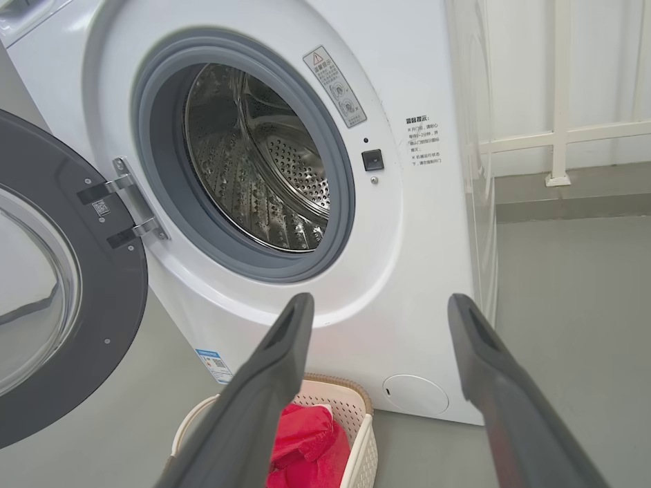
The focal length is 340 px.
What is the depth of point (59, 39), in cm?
38.1
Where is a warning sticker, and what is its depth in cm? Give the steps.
Pixel: (316, 59)
Opposite edges: (312, 51), (359, 123)
Span in the image = sqrt((359 - 312)^2 + (123 - 51)^2) = 86 px
Physical span ≈ 8.1 cm
Depth = focal length * physical span / span in the image = 340 * 8.1 / 86 = 32.0 cm
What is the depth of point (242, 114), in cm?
69.5
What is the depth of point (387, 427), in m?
0.571
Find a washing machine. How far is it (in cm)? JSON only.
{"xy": [258, 170], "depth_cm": 74.7}
